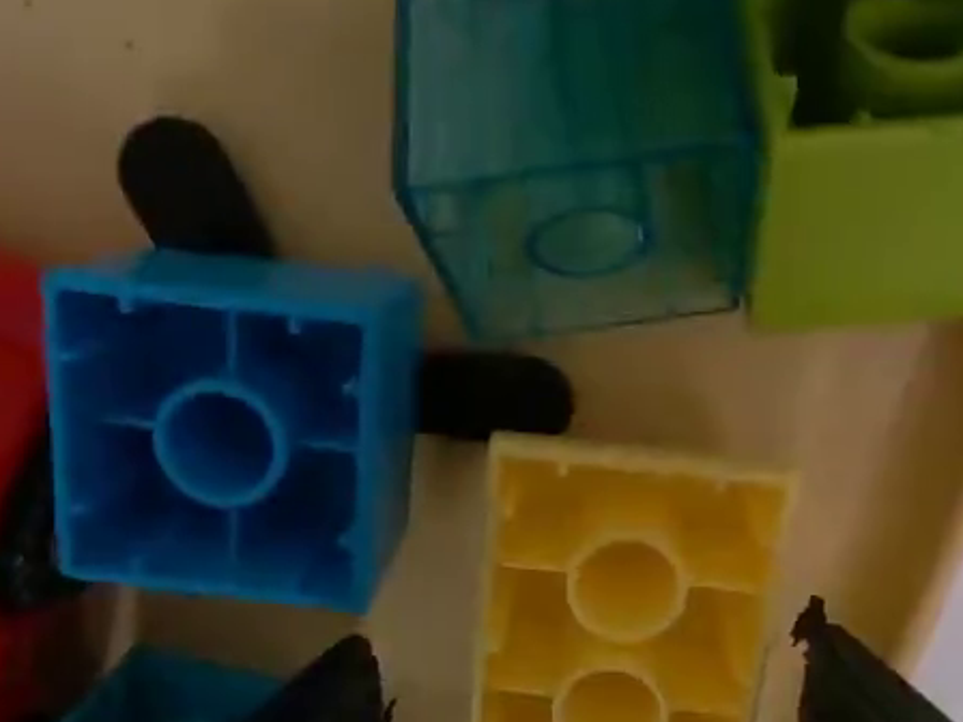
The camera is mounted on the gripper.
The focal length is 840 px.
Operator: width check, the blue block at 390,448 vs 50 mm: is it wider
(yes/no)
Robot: No
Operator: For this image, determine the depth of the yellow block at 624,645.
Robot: 94 mm
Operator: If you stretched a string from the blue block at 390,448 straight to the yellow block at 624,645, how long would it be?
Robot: 34 mm
